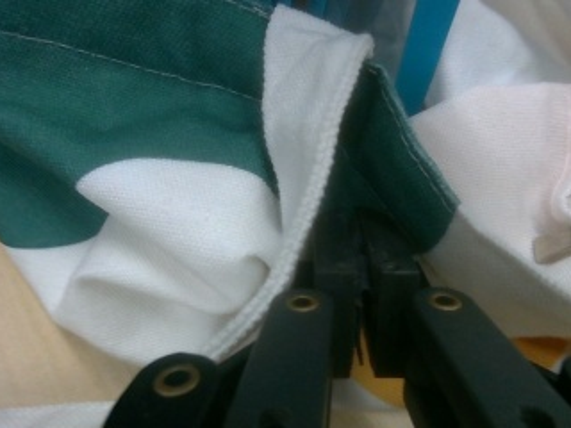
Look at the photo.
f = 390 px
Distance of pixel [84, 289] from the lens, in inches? 3.8
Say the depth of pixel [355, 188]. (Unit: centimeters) 9.9
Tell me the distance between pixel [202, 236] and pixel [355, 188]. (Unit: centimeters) 4.0
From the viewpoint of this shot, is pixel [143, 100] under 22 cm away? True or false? true
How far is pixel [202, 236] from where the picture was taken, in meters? 0.092
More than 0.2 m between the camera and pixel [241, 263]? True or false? false
